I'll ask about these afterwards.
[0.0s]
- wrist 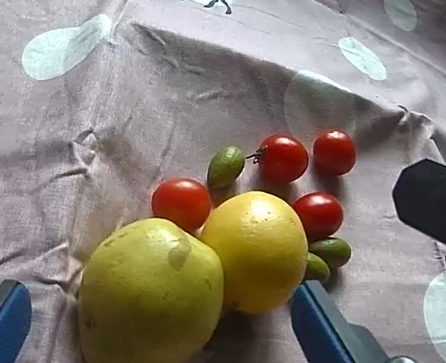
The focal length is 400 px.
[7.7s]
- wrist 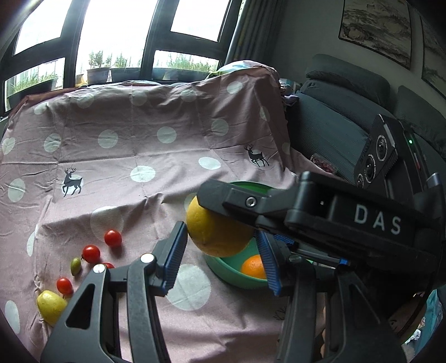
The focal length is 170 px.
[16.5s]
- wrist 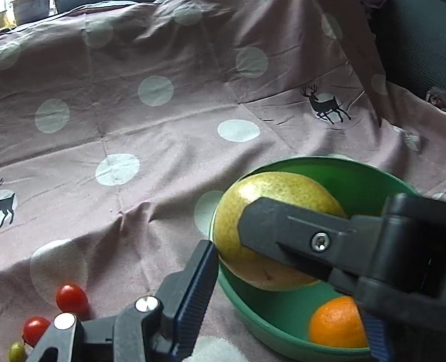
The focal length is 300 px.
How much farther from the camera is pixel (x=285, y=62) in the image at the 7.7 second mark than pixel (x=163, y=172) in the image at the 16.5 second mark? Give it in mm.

665 mm

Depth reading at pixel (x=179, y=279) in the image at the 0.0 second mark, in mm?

130 mm

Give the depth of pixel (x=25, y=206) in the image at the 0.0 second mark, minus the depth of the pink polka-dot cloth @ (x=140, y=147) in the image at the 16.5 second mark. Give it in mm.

-288 mm

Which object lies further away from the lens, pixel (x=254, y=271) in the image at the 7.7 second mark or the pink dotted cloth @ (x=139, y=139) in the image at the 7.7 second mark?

the pink dotted cloth @ (x=139, y=139) in the image at the 7.7 second mark

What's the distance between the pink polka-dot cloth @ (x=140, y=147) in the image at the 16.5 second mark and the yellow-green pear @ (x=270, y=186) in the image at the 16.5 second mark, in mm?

358 mm

